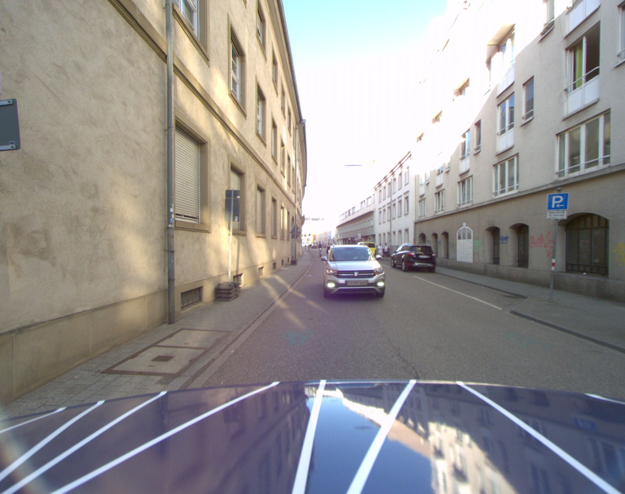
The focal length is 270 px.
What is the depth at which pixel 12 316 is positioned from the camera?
275cm

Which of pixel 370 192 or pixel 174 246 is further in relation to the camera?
pixel 370 192

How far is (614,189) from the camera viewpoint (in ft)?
21.9

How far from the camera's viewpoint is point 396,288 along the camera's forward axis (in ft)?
33.2

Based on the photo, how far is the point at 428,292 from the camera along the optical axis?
920cm

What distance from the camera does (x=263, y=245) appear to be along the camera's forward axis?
12149mm

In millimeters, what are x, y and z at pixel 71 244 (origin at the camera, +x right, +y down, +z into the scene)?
(-2916, -28, 3357)

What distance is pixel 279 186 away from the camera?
15.9 meters

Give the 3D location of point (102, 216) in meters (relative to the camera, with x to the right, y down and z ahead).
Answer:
(-2.87, -0.42, 3.78)

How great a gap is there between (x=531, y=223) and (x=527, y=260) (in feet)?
5.51

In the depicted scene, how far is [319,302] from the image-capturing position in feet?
25.6

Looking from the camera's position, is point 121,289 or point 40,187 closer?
point 40,187

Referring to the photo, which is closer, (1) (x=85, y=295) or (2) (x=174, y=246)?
(1) (x=85, y=295)

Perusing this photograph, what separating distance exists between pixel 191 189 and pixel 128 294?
9.93ft

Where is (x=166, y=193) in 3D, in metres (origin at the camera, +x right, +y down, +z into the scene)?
(-2.63, -0.96, 4.91)

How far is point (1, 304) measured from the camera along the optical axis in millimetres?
2672

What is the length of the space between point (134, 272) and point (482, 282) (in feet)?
41.1

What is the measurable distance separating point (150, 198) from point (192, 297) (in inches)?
101

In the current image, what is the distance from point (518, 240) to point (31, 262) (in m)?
14.0

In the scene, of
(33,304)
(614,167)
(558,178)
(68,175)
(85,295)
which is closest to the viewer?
(33,304)

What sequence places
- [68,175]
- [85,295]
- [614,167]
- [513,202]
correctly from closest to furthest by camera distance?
[68,175], [85,295], [614,167], [513,202]

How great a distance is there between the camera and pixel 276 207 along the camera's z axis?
1527cm

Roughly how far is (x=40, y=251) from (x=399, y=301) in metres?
7.42
